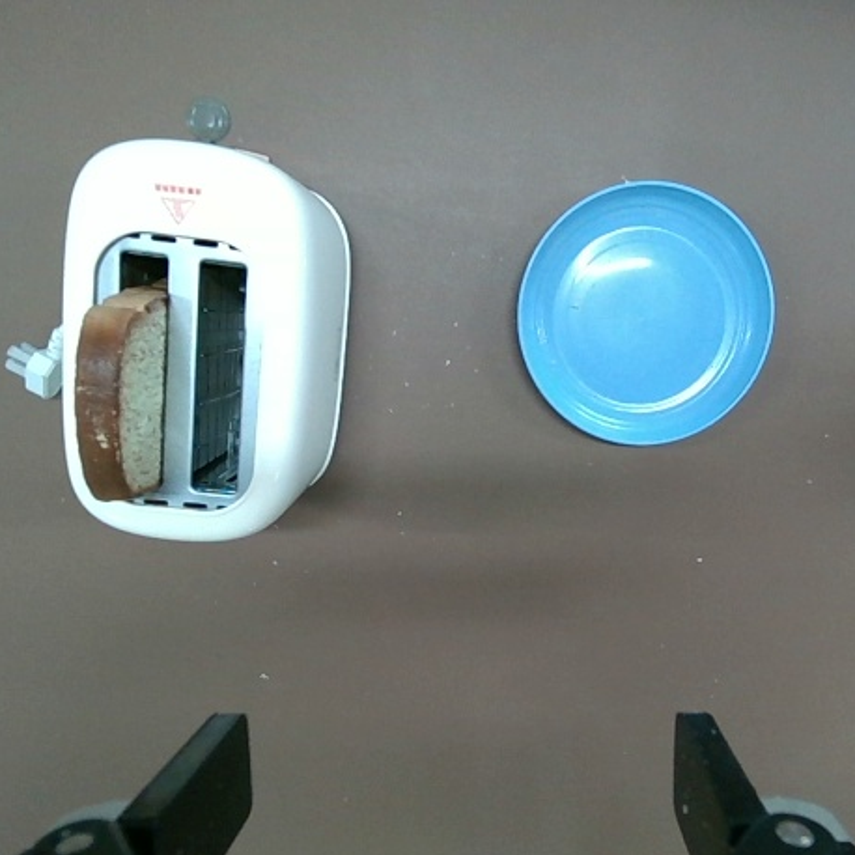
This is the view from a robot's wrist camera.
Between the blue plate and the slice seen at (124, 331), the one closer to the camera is the slice.
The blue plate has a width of 19.7 centimetres.
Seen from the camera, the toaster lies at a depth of 38.2 centimetres.
